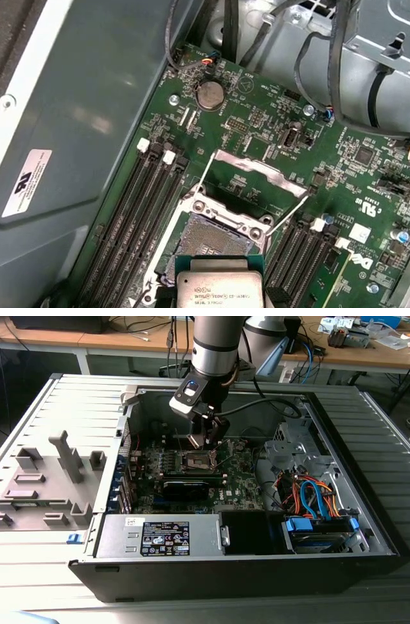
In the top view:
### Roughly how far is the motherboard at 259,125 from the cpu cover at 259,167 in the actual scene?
3.1 cm.

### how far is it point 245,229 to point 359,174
9.4 cm.

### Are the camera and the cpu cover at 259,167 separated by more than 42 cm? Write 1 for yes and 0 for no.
0

